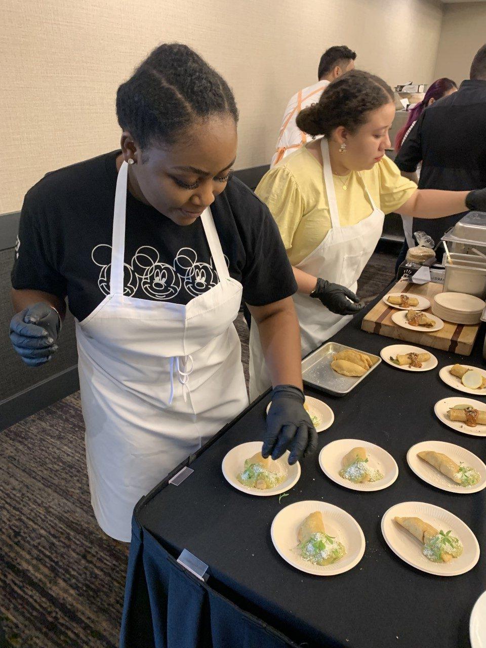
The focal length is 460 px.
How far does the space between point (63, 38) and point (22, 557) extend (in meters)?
2.15

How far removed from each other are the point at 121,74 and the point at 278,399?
210 centimetres

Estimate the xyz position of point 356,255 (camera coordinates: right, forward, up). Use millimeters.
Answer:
(419, 1710, 251)

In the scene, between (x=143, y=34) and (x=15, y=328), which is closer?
(x=15, y=328)

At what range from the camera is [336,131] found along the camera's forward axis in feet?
5.03

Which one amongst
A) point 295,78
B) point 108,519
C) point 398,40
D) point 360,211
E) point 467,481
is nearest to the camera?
point 467,481

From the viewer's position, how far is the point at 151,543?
852 millimetres

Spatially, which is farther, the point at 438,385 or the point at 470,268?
the point at 470,268

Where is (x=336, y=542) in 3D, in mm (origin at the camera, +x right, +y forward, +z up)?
(169, 835, -394)

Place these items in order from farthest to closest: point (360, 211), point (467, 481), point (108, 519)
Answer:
point (360, 211)
point (108, 519)
point (467, 481)

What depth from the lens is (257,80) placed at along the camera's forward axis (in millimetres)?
3465

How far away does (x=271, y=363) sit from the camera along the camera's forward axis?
122 centimetres

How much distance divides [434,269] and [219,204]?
1.33m

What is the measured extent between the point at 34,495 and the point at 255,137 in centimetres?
291

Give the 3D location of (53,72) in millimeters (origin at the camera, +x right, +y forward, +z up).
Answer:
(-846, 2070, 1124)

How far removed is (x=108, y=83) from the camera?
7.67 feet

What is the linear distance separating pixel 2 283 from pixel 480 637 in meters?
2.14

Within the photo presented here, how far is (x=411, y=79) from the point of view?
22.1 feet

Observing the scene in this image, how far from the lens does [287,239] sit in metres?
1.55

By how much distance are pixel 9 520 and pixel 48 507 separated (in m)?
0.14

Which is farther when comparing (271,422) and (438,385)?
(438,385)

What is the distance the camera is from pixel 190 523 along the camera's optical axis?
87cm

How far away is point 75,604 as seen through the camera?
59.8 inches
